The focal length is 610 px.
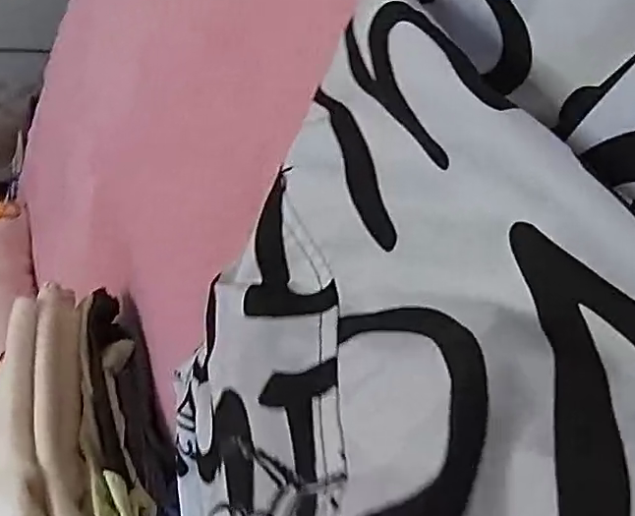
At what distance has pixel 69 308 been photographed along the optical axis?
1.835 ft

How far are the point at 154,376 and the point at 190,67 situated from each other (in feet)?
0.899

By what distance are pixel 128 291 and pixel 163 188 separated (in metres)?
0.138

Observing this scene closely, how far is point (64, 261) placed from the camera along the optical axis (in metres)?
0.948

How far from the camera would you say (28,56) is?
1.911 m

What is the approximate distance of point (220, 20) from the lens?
45.4 centimetres

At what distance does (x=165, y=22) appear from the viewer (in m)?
0.577

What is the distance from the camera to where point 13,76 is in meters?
1.940

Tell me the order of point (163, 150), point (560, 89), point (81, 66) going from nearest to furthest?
point (560, 89), point (163, 150), point (81, 66)

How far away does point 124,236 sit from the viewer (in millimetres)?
630

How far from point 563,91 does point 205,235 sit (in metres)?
0.307

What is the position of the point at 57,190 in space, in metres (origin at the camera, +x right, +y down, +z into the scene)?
(-0.468, -0.149, 1.029)

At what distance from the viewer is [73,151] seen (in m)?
0.913

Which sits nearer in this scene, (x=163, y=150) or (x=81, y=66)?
(x=163, y=150)

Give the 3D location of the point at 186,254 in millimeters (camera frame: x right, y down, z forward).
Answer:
(-103, -7, 473)

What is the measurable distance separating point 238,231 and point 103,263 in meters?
0.375

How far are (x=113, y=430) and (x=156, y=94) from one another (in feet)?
1.039

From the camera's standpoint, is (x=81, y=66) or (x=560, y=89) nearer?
(x=560, y=89)

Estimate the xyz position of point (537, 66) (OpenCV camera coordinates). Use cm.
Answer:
(7.0, -6.9, 19.1)

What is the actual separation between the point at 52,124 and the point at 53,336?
771mm

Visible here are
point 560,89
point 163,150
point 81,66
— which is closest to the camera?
point 560,89

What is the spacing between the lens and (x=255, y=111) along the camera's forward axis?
1.275 ft
